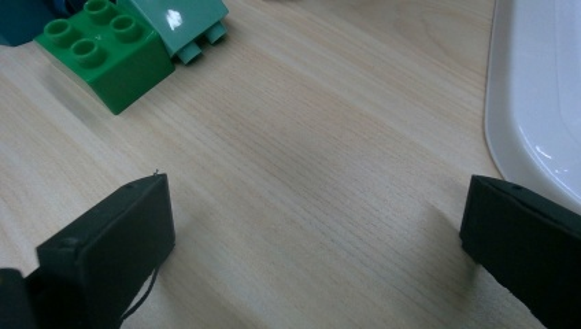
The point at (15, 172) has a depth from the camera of 10.8 centimeters.
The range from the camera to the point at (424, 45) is 13.7 centimeters.
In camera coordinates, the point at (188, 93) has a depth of 12.4 centimeters.
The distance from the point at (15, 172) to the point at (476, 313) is 16.2 centimeters.
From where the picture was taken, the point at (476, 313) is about 8.7 centimeters away.
